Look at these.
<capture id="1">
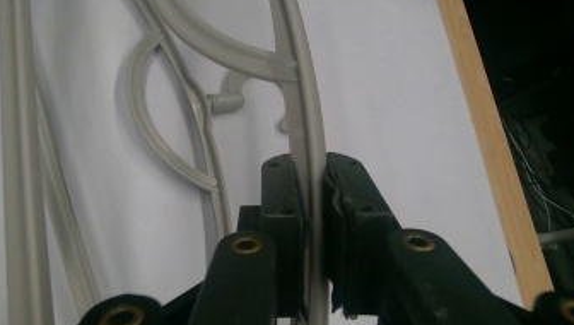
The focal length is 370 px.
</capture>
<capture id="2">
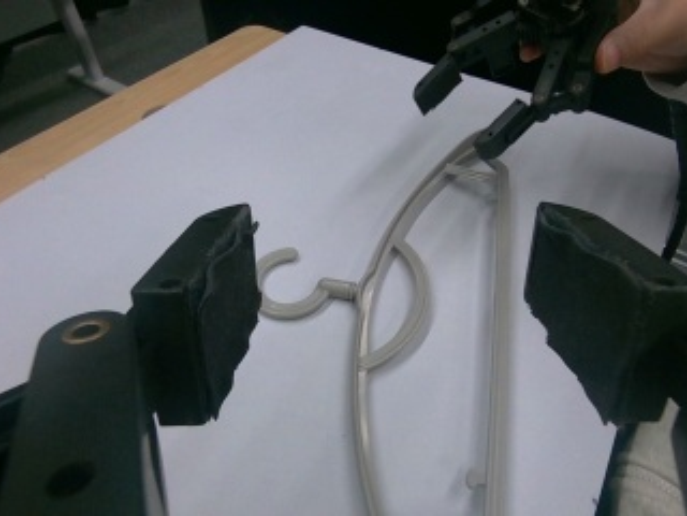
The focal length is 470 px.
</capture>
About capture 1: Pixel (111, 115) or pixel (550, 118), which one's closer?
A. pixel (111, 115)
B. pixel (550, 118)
A. pixel (111, 115)
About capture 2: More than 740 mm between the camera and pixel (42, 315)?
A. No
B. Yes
A. No
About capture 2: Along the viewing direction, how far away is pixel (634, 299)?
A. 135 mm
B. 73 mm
B. 73 mm
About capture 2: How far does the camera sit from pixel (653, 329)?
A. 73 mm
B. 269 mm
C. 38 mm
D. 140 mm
A. 73 mm
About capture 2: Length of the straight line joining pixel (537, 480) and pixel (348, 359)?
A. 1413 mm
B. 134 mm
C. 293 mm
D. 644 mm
B. 134 mm
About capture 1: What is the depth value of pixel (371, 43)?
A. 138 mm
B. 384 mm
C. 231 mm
B. 384 mm
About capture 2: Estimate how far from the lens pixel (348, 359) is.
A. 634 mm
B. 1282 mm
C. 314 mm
C. 314 mm
